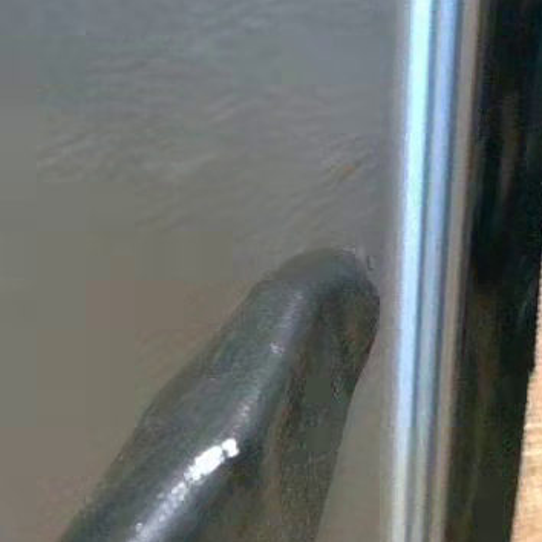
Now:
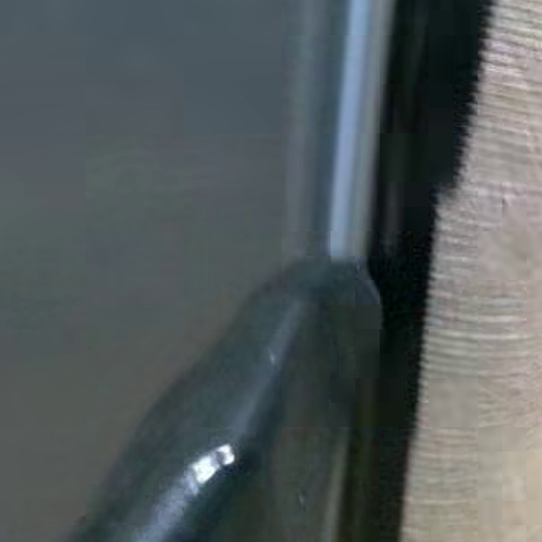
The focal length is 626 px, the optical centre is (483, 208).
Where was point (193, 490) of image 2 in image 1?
on the gripper
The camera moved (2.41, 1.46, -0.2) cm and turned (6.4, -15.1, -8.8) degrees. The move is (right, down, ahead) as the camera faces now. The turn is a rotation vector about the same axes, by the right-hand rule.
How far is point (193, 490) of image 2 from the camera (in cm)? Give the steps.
Match in image 1: it moves with the camera, so can't triangulate
Depth by eye ≈ 5.2 cm
